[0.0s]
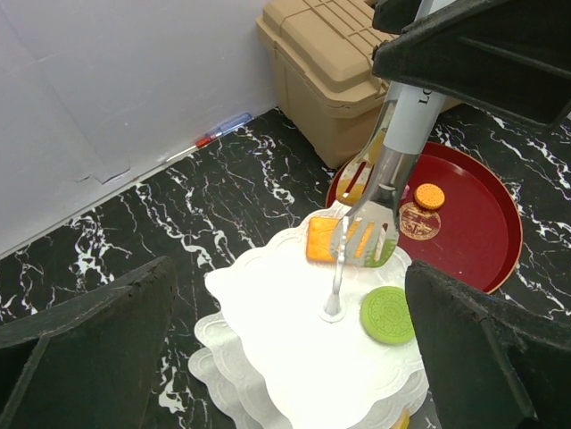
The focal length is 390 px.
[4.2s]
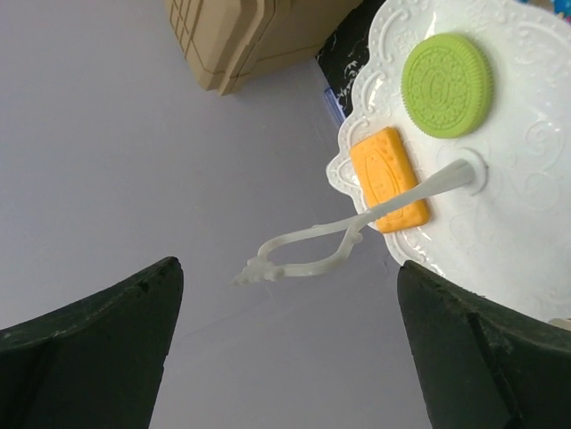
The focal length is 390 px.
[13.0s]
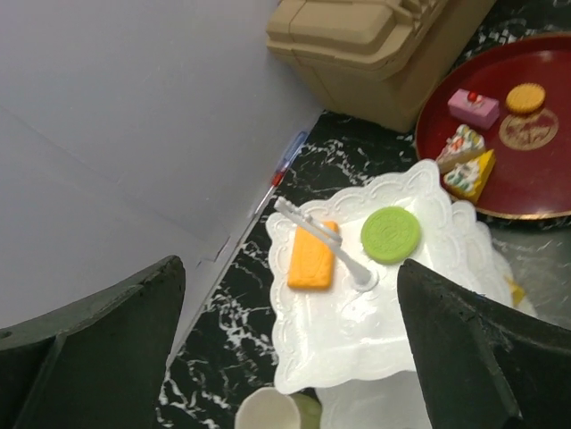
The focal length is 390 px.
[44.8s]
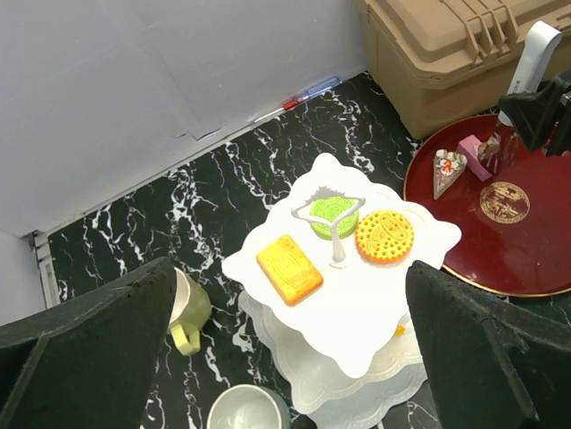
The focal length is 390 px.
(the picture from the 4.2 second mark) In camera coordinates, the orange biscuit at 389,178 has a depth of 0.21 m.
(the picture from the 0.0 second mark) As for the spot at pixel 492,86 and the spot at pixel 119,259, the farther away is the spot at pixel 119,259.
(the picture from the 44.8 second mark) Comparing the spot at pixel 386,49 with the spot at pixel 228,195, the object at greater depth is the spot at pixel 228,195.
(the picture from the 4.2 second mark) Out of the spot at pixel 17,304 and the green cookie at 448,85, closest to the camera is the green cookie at 448,85.
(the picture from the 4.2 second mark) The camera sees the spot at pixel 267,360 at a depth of 0.57 m.
